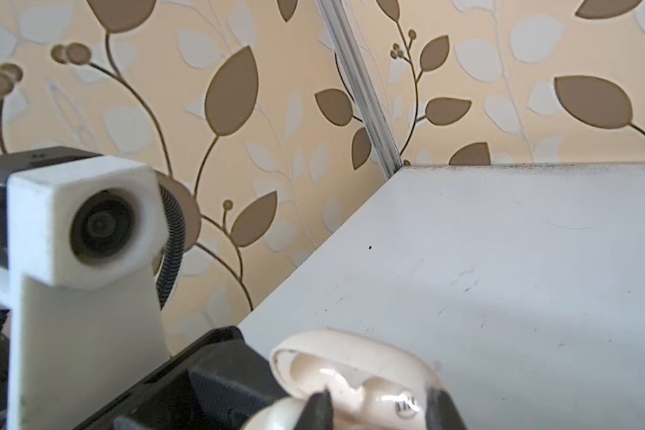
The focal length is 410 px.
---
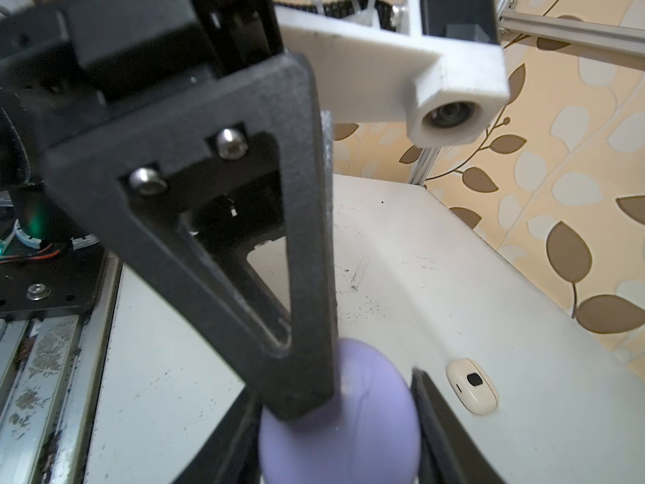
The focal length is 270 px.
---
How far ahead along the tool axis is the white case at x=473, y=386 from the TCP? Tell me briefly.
About 5.1 inches, forward only.

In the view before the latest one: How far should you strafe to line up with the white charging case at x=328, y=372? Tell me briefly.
I'd say 0.5 inches to the left.

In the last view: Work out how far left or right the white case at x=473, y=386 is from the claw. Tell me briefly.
Just about 5.8 inches to the right.

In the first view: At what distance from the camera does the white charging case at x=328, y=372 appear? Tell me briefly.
4.4 inches, roughly.

